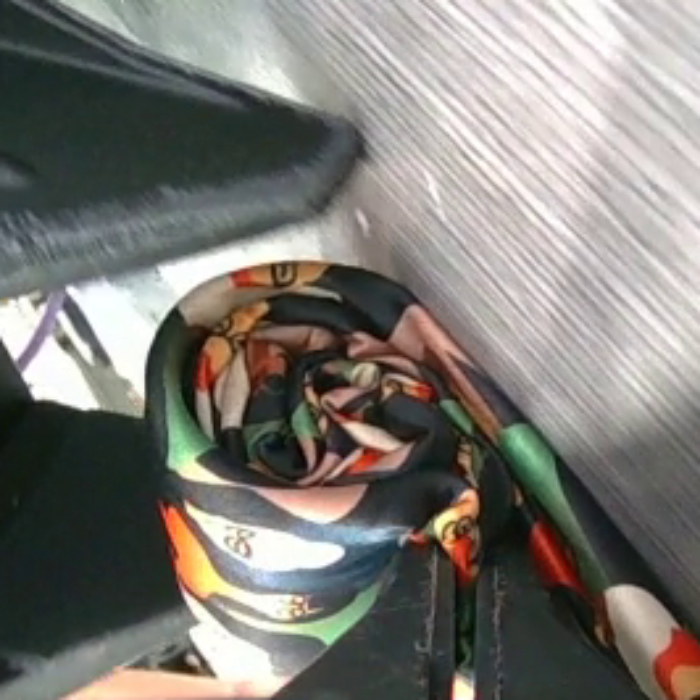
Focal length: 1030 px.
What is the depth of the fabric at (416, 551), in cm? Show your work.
Actual size ≈ 4.6 cm
Opposite edges: (287, 669), (540, 439)
Apparent size = √((540 - 287)² + (669 - 439)²) = 342 px
Depth = focal length × actual size / apparent size = 1030 × 4.6 / 342 = 13.9 cm
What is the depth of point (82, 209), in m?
0.11
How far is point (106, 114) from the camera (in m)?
0.12
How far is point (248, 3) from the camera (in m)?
0.13
